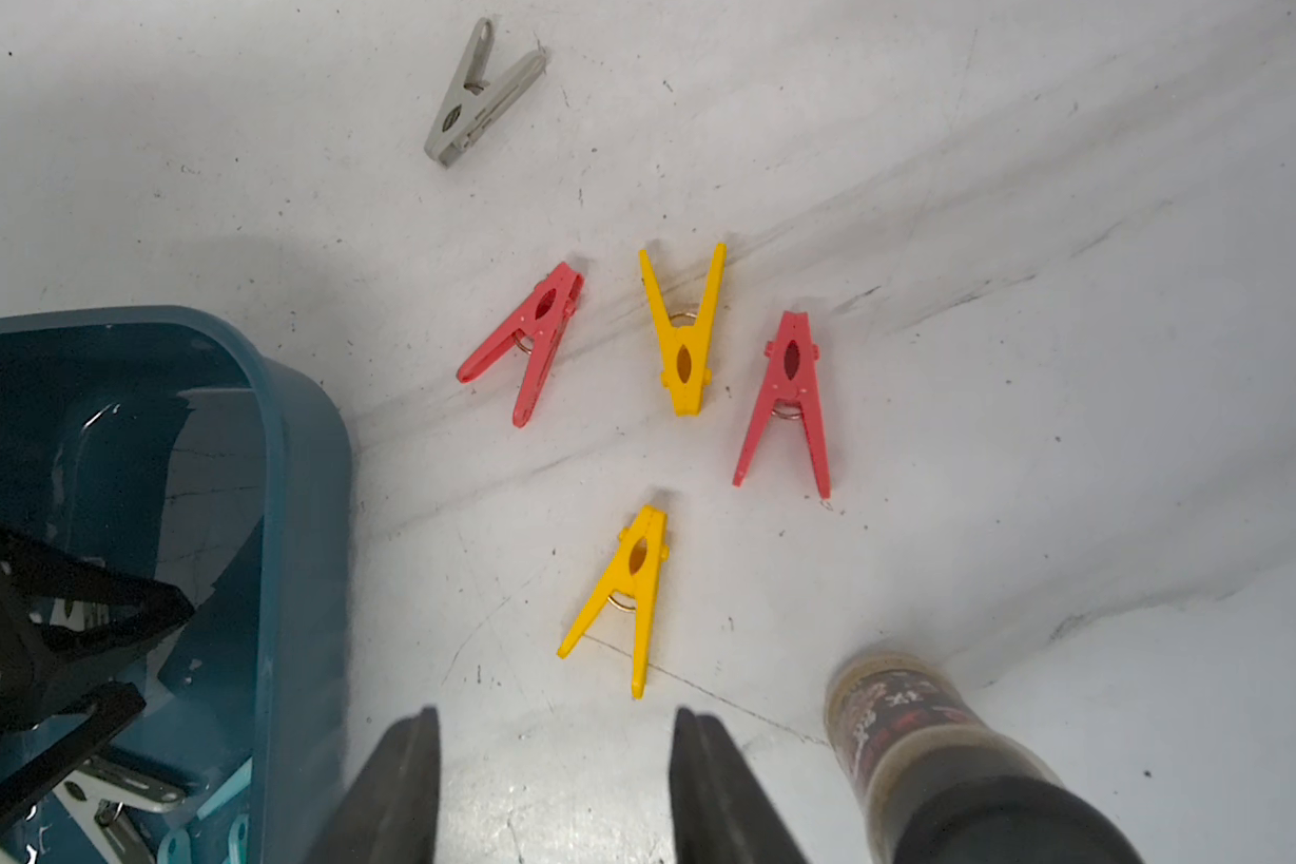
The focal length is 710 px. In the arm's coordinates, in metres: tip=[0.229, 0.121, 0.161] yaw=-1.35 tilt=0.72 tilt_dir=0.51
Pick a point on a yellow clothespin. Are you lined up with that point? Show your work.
Yellow clothespin: pixel (640, 546)
Where the gripper would land if lowered straight down: (670, 615)
Gap right in the image ≈ -0.009 m
Gap up in the image ≈ 0.020 m
Image right, in the arm's axes = (cos(yaw), sin(yaw)) = (cos(-1.35), sin(-1.35)) = (0.219, -0.976)
Image up, in the arm's axes = (-sin(yaw), cos(yaw)) = (0.976, 0.219)
Move = gap right × image right + gap up × image up = -0.009 × (0.219, -0.976) + 0.020 × (0.976, 0.219) = (0.018, 0.013) m
New position = tip + move = (0.229, 0.121) + (0.018, 0.013) = (0.247, 0.134) m
Distance to move = √(0.018² + 0.013²) = 0.022 m
Lined up (within 0.02 m)? 0.022 ≥ 0.02, so no
